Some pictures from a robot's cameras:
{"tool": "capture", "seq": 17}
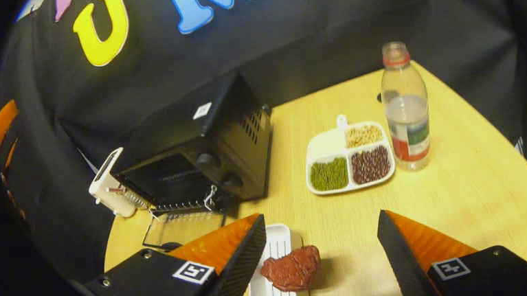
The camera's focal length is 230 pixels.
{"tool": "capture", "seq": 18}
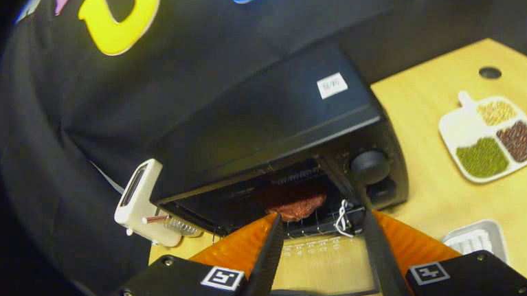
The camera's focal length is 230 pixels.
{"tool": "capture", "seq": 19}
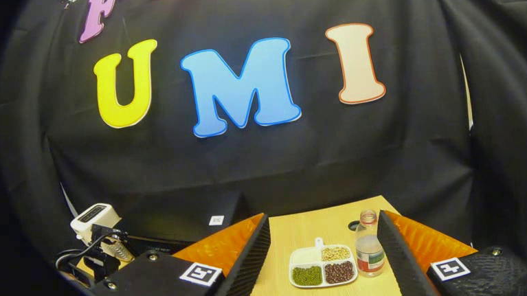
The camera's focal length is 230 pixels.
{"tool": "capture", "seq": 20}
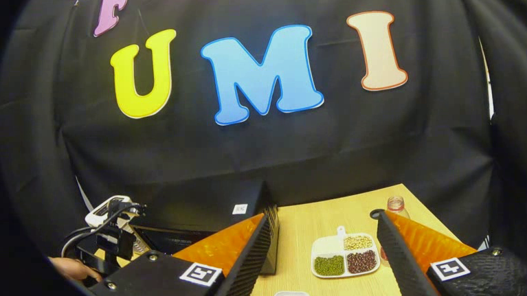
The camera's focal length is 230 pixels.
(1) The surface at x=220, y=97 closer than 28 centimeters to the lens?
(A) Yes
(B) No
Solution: B
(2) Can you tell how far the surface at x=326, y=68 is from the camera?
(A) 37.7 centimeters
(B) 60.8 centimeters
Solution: B
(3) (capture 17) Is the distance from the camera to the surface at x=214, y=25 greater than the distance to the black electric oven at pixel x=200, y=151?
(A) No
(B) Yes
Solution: B
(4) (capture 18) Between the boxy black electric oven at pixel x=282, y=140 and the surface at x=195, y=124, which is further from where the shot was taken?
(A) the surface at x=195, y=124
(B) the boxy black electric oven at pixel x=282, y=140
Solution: A
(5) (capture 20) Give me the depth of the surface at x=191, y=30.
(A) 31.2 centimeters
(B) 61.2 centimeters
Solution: B
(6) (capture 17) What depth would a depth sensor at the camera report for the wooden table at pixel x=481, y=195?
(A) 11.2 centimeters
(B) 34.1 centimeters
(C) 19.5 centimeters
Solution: C
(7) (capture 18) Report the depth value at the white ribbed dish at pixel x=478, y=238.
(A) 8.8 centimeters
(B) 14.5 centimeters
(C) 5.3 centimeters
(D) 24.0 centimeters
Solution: B
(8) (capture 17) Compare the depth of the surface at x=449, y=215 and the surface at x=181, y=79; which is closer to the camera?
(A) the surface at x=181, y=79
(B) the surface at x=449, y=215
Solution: B
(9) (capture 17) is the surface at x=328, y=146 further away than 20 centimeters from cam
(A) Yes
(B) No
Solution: A
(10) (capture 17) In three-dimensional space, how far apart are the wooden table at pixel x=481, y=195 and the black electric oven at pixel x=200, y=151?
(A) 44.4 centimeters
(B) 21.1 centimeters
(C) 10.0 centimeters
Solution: A
